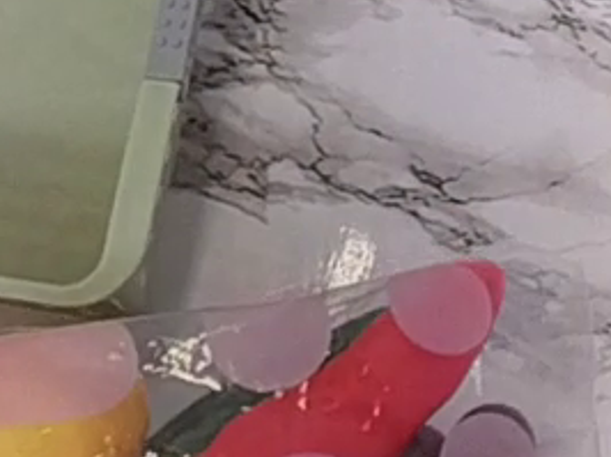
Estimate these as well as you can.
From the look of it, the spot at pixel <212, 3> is 31.1 centimetres from the camera.
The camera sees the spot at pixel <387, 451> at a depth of 16.2 centimetres.
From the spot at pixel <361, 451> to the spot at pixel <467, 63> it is 18.7 centimetres.
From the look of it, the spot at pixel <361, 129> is 29.5 centimetres from the camera.
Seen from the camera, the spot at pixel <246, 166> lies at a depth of 29.1 centimetres.
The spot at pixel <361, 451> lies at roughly 16.1 centimetres from the camera.
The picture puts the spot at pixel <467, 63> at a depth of 30.2 centimetres.
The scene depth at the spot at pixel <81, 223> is 28.3 centimetres.
